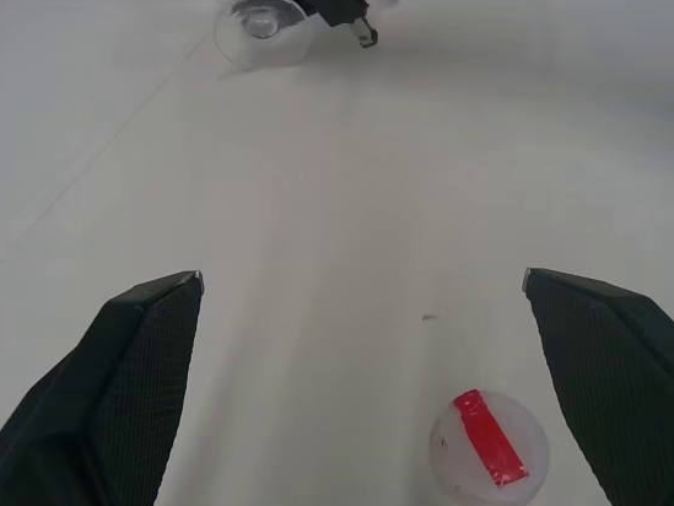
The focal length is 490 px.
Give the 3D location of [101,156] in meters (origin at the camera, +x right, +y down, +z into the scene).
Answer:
(-0.160, -0.066, 0.321)

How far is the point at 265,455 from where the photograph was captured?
19.3 cm

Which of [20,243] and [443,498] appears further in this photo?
[20,243]

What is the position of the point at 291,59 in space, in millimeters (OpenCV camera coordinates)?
(-36, -155, 379)

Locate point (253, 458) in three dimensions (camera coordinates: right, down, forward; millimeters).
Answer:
(-33, 82, 192)

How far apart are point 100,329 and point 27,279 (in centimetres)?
23.2

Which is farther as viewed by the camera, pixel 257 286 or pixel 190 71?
pixel 190 71

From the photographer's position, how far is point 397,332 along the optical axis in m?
0.227

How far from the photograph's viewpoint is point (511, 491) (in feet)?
0.579

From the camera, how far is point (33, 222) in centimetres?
28.5

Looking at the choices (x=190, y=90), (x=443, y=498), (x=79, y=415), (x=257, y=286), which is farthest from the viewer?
(x=190, y=90)

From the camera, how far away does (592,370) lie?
0.079 meters

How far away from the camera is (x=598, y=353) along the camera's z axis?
77mm

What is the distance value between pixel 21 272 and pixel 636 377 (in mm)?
290

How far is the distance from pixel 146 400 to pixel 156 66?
15.07 inches

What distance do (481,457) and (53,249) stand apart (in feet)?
0.807

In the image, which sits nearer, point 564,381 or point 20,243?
point 564,381

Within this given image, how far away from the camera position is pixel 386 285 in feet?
0.798

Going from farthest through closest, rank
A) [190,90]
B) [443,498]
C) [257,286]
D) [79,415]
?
[190,90] → [257,286] → [443,498] → [79,415]

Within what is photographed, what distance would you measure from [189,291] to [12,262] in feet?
0.764

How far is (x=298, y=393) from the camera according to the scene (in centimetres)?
21.0

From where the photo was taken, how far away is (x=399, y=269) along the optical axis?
248mm
